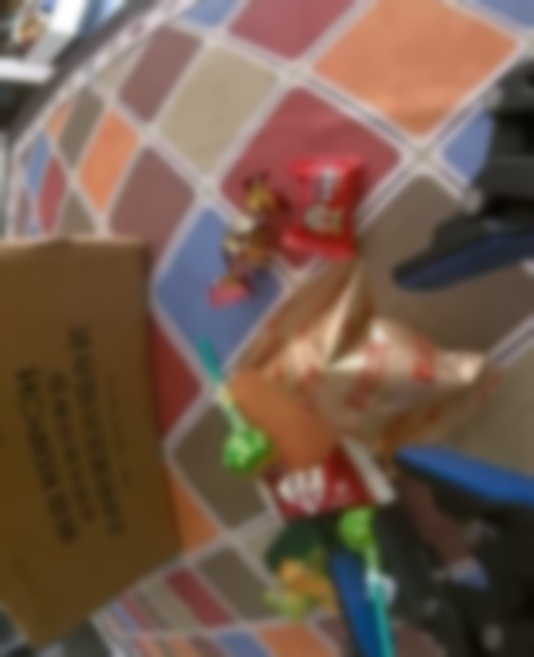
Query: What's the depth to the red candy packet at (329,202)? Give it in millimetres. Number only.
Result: 131
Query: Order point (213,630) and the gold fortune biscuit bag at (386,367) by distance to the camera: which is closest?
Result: gold fortune biscuit bag at (386,367)
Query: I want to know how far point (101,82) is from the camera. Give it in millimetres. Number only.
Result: 239
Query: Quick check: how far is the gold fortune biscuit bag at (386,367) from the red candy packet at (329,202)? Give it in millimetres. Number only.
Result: 65
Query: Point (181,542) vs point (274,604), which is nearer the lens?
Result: point (274,604)
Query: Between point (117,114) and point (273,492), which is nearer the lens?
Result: point (273,492)
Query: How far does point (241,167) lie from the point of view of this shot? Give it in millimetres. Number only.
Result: 169
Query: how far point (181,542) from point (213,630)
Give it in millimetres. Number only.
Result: 119
